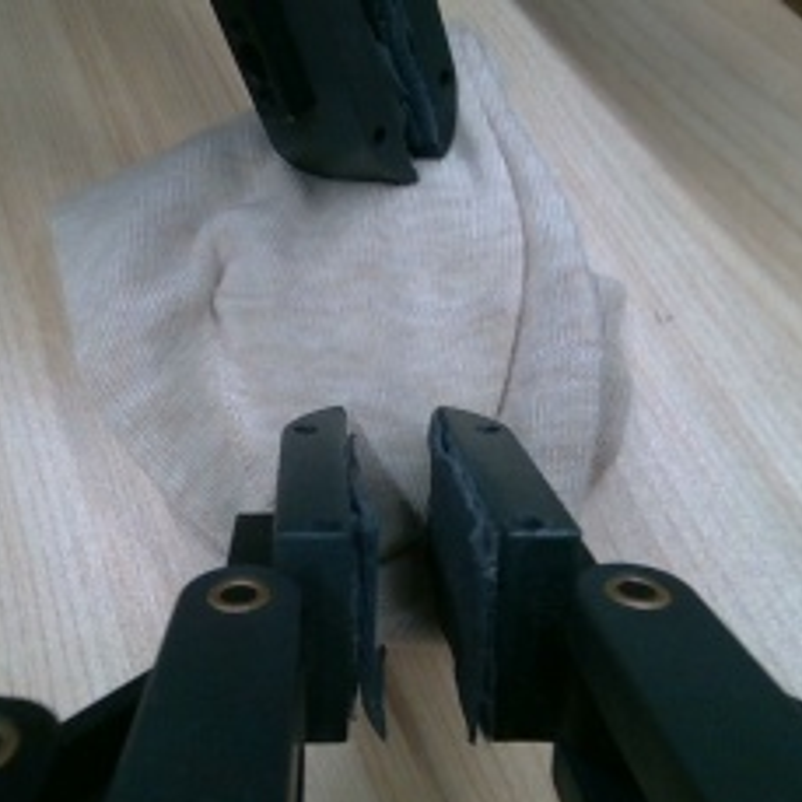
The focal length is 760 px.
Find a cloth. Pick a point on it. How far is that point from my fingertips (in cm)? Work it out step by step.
Where the fingertips would meet: pixel (384, 464), depth ≈ 11.2 cm
Cloth: pixel (281, 292), depth ≈ 10.7 cm
Forward = object depth - fingertip depth = 10.7 - 11.2 = -0.5 cm
Right of the fingertips ≈ -1.5 cm
Down from the fingertips ≈ -2.4 cm
Total distance = √(forward² + right² + down²) = √((-0.5)² + (-1.5)² + (-2.4)²) = 2.9 cm
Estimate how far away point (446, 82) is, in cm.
12.2
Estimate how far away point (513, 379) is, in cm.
10.0
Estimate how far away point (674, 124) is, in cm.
14.8
